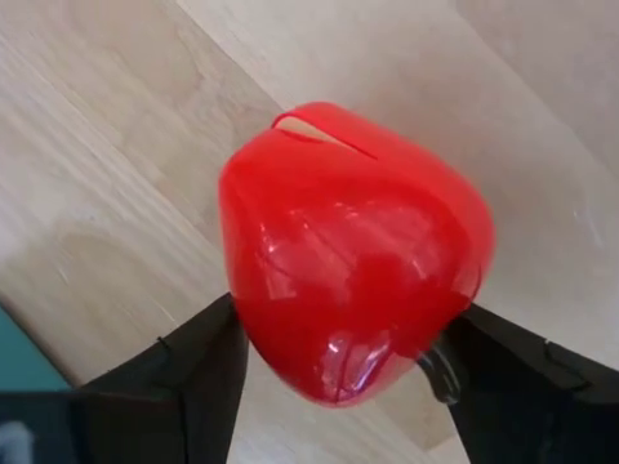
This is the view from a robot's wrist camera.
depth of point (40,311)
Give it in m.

0.165 meters

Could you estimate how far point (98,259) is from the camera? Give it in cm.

15.0 centimeters

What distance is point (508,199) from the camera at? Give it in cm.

11.4 centimeters

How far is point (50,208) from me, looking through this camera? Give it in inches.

5.8 inches

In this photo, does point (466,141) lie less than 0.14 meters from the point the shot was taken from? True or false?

true

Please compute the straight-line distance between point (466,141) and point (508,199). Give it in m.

0.020 meters

